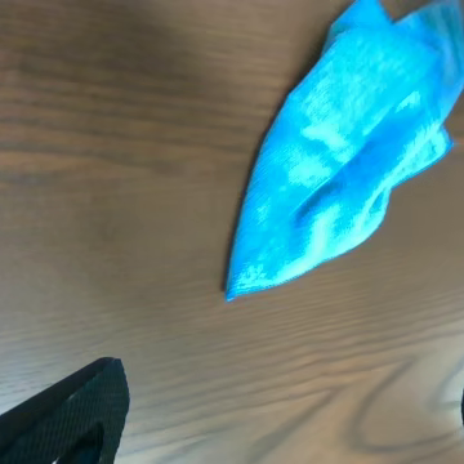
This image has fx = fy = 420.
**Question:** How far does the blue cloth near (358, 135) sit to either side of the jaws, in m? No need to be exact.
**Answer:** 0.05 meters to the right.

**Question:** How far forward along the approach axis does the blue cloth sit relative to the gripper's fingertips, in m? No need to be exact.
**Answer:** 0.27 meters.

